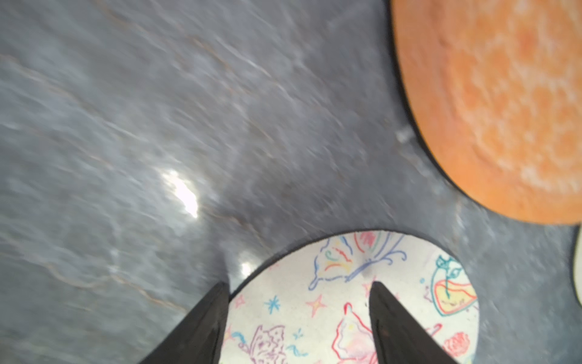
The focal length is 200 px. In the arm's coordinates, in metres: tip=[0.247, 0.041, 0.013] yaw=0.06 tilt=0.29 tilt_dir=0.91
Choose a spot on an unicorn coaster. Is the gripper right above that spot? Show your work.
Unicorn coaster: pixel (298, 319)
Going straight down, the gripper lands at: (290, 288)
Gap right in the picture ~ 0.003 m
Gap up in the picture ~ -0.017 m
Picture right, in the arm's axes = (cos(yaw), sin(yaw)) = (cos(0.06), sin(0.06)) = (0.998, 0.060)
Picture up, in the arm's axes = (-sin(yaw), cos(yaw)) = (-0.060, 0.998)
Move = gap right * picture right + gap up * picture up = 0.003 * (0.998, 0.060) + (-0.017) * (-0.060, 0.998) = (0.004, -0.017) m
Target = tip + move = (0.247, 0.041) + (0.004, -0.017) = (0.251, 0.024) m
Length of the move = sqrt(0.004**2 + (-0.017)**2) = 0.017 m
Lined up (within 0.02 m)? 0.017 < 0.02, so yes
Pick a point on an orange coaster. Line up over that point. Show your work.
Orange coaster: pixel (490, 58)
Going straight down, the gripper lands at: (290, 288)
Gap right in the picture ~ 0.085 m
Gap up in the picture ~ 0.097 m
Picture right, in the arm's axes = (cos(yaw), sin(yaw)) = (cos(0.06), sin(0.06)) = (0.998, 0.060)
Picture up, in the arm's axes = (-sin(yaw), cos(yaw)) = (-0.060, 0.998)
Move = gap right * picture right + gap up * picture up = 0.085 * (0.998, 0.060) + 0.097 * (-0.060, 0.998) = (0.079, 0.102) m
Target = tip + move = (0.247, 0.041) + (0.079, 0.102) = (0.326, 0.143) m
Length of the move = sqrt(0.079**2 + 0.102**2) = 0.129 m
Already lined up (within 0.02 m)? 0.129 >= 0.02, so no
